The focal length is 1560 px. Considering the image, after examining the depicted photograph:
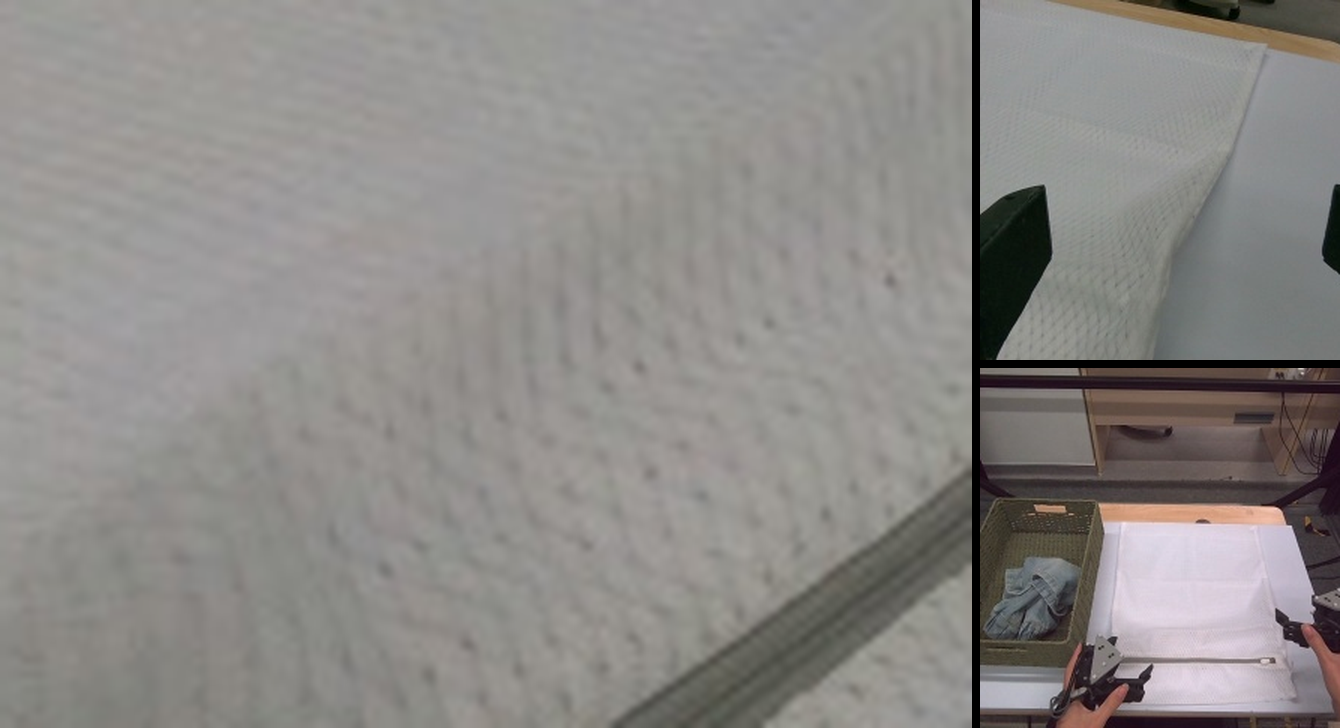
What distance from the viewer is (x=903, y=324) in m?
0.24

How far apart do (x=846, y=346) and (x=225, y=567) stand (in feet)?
0.32

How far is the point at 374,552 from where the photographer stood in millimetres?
193

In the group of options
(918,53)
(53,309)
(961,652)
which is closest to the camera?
(961,652)

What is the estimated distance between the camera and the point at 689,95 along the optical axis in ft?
0.93

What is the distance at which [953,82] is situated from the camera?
0.29 metres

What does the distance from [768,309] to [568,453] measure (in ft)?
0.15

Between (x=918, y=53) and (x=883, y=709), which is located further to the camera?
(x=918, y=53)

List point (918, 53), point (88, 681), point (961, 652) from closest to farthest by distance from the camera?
point (88, 681), point (961, 652), point (918, 53)

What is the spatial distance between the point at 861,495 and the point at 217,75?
0.444ft

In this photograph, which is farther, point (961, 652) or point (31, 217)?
point (31, 217)

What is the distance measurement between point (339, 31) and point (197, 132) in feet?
0.13

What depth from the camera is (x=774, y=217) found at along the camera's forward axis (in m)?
0.25

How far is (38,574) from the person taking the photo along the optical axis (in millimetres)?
185

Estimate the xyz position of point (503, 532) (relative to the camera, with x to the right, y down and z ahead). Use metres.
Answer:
(0.002, 0.022, 0.198)

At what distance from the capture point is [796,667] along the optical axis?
0.637 feet

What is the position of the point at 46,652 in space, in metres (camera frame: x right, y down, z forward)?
(-0.051, 0.034, 0.174)

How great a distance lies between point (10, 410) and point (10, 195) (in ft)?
0.16

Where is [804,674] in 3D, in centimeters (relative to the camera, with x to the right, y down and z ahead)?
(3.8, 3.8, 19.4)

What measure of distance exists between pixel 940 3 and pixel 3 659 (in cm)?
22.0

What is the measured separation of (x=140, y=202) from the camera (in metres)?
0.25

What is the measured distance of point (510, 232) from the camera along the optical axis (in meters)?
0.25

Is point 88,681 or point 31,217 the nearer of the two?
point 88,681
